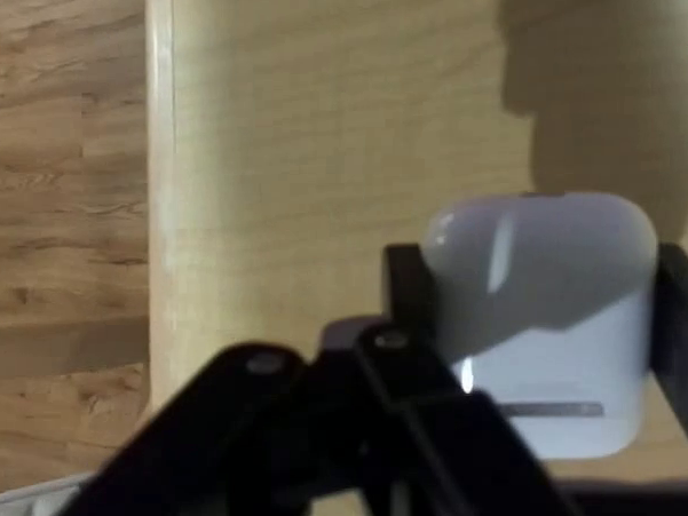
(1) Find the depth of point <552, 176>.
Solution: 221 millimeters.
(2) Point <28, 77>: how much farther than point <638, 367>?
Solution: 1514 millimeters.
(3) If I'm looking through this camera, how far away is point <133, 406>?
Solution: 1496 millimeters.
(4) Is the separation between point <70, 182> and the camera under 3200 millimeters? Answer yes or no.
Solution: Yes.
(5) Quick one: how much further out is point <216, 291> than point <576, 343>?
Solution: 143 millimeters.
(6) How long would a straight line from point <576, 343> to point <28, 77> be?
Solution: 1695 millimeters.
